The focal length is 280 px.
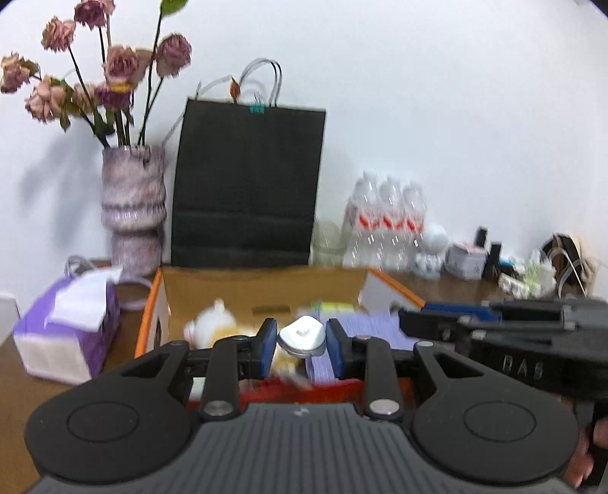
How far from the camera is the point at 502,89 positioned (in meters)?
0.62

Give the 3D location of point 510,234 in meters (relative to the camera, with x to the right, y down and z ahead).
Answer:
(0.728, -0.074, 0.802)

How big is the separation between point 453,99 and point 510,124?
0.27 metres

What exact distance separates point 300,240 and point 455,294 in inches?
15.02

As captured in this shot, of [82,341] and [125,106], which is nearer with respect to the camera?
[82,341]

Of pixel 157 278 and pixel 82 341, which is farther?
pixel 157 278

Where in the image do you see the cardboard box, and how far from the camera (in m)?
(150, 312), 0.260 m

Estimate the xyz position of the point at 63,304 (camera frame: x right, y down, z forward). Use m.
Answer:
(-0.257, 0.053, 0.221)

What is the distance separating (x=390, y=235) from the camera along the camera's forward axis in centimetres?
63.3

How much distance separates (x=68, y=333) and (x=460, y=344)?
1.036 ft

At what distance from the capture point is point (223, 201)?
47.4 centimetres

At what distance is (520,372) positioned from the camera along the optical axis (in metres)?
0.09

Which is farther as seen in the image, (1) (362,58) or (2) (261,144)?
(1) (362,58)

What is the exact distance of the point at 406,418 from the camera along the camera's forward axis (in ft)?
0.19

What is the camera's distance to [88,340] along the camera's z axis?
21.5 centimetres

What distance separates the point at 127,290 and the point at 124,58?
371 mm

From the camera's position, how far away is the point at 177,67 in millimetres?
336

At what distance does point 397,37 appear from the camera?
1.710 ft
